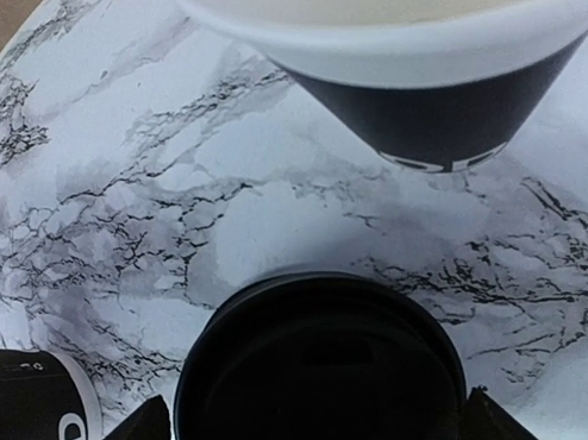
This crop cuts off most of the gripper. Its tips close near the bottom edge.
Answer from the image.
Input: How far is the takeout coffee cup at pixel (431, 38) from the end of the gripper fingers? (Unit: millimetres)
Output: 90
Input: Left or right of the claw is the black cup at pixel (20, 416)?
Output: left
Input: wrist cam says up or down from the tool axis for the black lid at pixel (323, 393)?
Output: up
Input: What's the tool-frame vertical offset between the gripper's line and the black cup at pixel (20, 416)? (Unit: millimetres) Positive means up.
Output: -43
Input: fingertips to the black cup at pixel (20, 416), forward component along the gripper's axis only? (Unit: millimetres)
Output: 16
